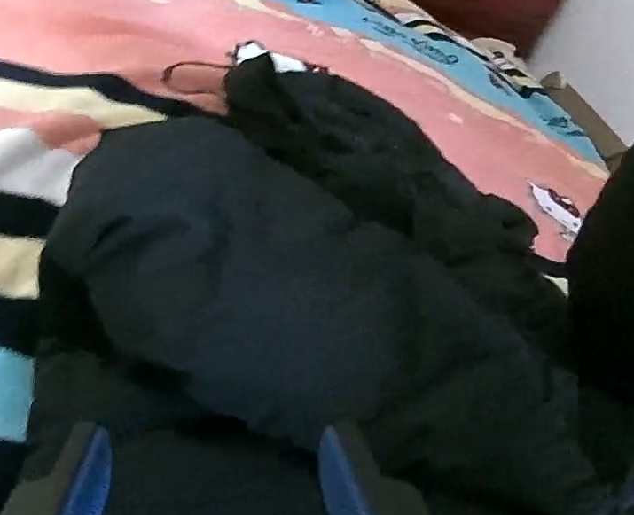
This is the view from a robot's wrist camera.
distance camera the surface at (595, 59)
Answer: Approximately 57.1 inches.
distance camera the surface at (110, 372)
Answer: Approximately 8.2 inches.
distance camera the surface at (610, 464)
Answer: Approximately 11.2 inches.
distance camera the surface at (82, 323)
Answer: Approximately 8.7 inches.
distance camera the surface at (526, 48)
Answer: Approximately 67.0 inches.
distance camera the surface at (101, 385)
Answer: Approximately 8.0 inches.
